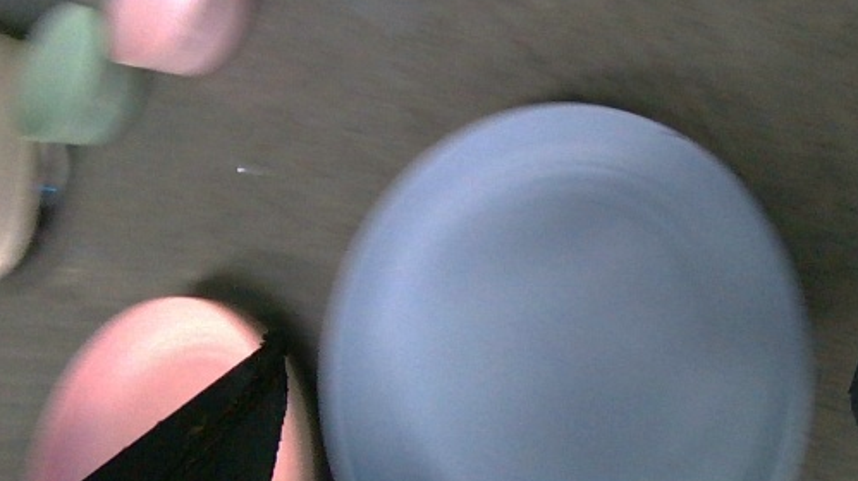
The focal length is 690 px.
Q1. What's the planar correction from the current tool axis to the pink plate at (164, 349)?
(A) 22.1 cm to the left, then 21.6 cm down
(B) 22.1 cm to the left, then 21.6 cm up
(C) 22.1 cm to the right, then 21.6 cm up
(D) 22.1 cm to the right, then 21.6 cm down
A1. (A) 22.1 cm to the left, then 21.6 cm down

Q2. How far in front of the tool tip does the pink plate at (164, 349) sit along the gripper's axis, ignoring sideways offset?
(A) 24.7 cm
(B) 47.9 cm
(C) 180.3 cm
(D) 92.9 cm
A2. (A) 24.7 cm

